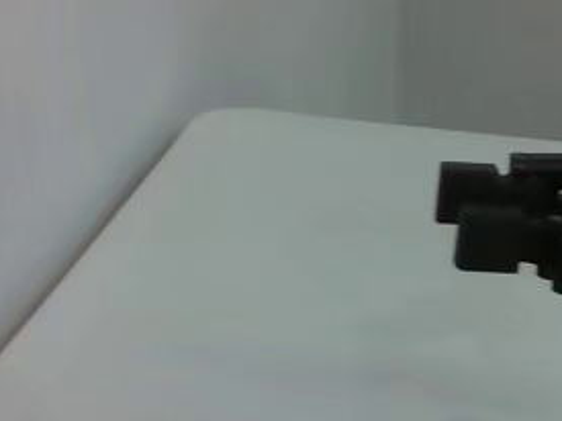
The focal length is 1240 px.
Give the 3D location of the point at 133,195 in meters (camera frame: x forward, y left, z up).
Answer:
(0.628, 0.073, 0.007)

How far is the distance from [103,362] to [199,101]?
0.799 ft

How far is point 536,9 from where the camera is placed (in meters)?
1.059

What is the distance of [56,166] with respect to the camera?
573 mm

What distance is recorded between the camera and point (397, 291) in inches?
21.77

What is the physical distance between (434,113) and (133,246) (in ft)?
1.955

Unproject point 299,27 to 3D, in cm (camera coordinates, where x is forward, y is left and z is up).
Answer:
(86.6, -1.3, 12.6)

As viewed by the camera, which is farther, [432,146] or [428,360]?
[432,146]

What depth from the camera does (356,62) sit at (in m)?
1.009

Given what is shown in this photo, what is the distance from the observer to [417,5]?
3.575ft

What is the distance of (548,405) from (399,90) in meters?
0.677

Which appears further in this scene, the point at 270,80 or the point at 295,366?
the point at 270,80

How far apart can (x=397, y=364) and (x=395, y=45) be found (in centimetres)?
64.2

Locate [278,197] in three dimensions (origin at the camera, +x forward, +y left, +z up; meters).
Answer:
(0.627, 0.001, 0.007)

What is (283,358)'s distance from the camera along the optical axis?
514mm

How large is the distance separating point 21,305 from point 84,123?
0.092 metres

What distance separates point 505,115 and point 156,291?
0.629m

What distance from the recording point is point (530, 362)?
1.667 feet

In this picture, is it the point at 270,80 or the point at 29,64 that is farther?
the point at 270,80

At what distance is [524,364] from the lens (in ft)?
1.662

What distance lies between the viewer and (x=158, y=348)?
0.521 m
